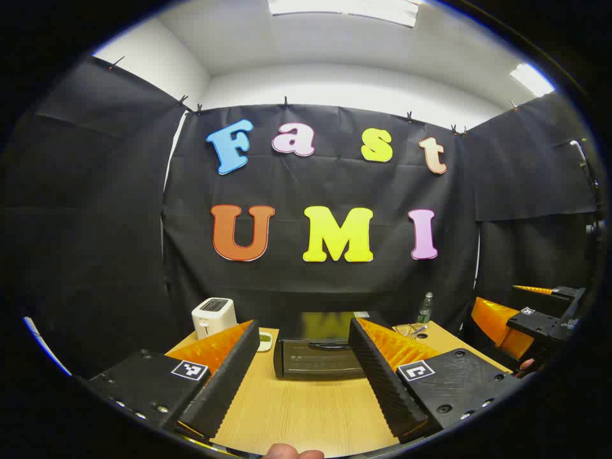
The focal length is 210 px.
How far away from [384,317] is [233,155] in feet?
3.957

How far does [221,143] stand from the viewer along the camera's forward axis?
93.1 cm

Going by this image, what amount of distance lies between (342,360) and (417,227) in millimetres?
789

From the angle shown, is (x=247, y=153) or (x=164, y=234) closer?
(x=164, y=234)

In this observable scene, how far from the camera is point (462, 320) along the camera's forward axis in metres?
0.857

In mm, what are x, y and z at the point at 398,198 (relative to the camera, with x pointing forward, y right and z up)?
(939, 461, 179)

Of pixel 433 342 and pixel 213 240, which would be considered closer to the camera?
pixel 433 342

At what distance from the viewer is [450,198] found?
0.910 meters

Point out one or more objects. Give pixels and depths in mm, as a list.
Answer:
- white toaster (213, 317): 555 mm
- bottle (424, 308): 672 mm
- electric oven (320, 357): 413 mm

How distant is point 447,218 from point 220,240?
46.72 inches

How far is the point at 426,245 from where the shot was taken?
912mm

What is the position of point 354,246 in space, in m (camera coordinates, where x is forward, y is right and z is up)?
(0.932, 0.229, -0.090)

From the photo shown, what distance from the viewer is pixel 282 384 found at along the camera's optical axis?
397mm

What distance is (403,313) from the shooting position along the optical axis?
2.914 feet

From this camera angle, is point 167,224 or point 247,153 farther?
point 247,153

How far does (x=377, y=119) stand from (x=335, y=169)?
0.477 m

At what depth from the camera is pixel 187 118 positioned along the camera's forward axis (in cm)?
86.0

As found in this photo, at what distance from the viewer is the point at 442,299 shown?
87.4cm
